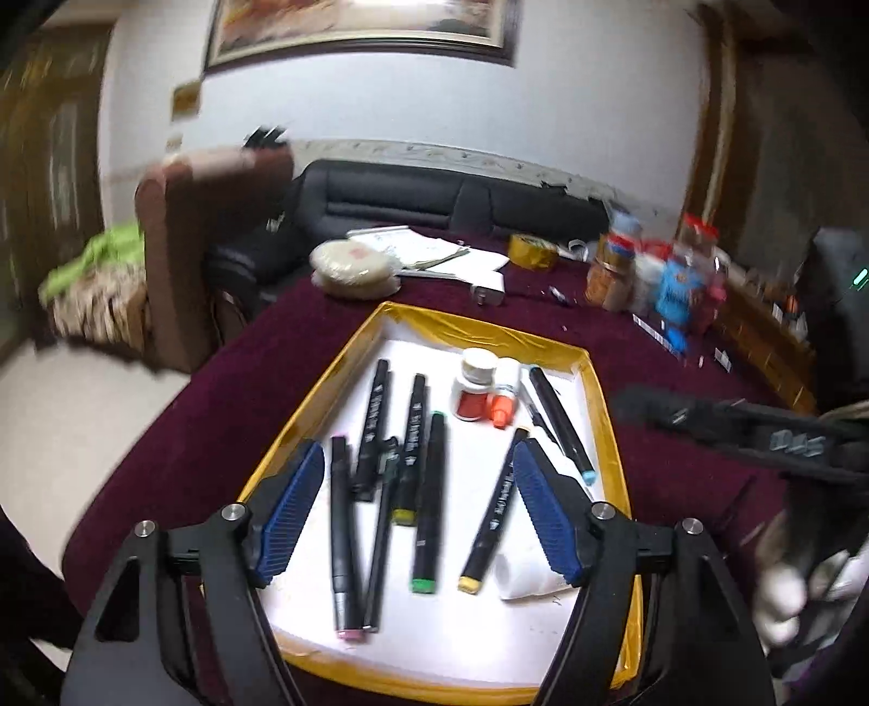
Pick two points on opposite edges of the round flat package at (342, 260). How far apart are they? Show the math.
Actual size ≈ 11.4 cm
Opposite edges: (311, 253), (395, 274)
Size in the image = √((395 − 311)² + (274 − 253)²) = 87 px
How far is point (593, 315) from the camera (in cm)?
49.5
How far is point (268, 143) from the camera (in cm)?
138.4
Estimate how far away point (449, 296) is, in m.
0.474
